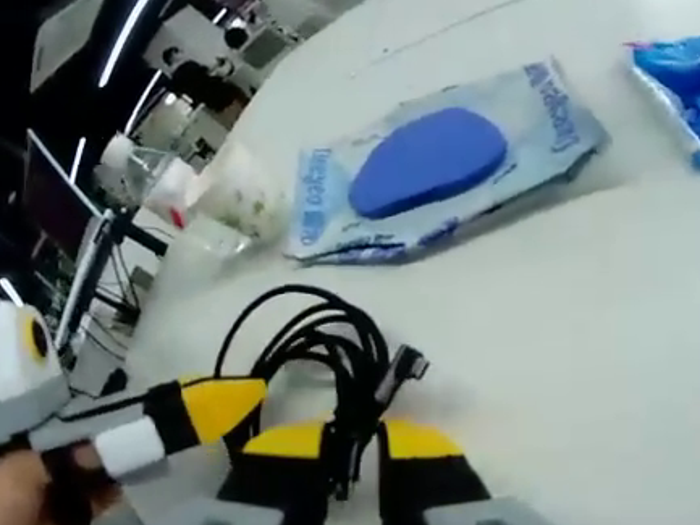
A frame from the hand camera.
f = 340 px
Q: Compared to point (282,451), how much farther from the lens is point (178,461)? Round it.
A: roughly 6 inches
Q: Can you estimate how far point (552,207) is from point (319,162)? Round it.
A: roughly 7 inches
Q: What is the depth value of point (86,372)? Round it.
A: roughly 51 inches
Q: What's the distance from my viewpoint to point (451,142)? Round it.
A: roughly 8 inches
